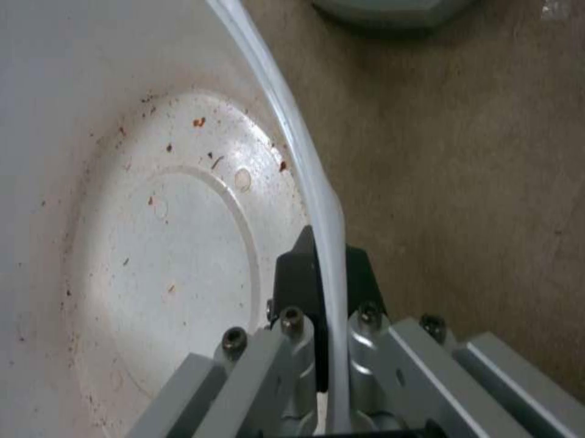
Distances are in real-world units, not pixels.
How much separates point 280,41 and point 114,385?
29.51 inches

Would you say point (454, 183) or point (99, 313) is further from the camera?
point (454, 183)

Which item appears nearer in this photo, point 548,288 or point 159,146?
point 159,146

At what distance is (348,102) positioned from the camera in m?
0.740

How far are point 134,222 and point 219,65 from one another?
95mm

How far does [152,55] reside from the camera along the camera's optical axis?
0.167 meters

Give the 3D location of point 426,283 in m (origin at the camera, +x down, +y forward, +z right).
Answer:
(0.107, 0.702, 0.314)

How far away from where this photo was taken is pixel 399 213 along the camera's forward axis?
0.717m

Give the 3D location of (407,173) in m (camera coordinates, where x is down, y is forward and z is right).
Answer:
(-0.086, 0.702, 0.271)

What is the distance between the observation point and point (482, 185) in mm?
641

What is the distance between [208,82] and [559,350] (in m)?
0.769

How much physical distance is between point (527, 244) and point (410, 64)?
1.237 feet

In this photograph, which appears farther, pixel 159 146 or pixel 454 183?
pixel 454 183

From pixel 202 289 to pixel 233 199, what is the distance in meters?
0.045

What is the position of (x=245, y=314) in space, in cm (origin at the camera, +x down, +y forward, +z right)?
(4.0, 17.4, -2.7)

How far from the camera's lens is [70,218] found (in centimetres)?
19.5

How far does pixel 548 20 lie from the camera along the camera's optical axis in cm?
57.2

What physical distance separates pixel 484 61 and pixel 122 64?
69.4 cm

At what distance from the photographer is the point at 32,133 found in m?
0.173

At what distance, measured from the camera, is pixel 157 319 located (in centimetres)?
18.6

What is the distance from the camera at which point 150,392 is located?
18.5cm
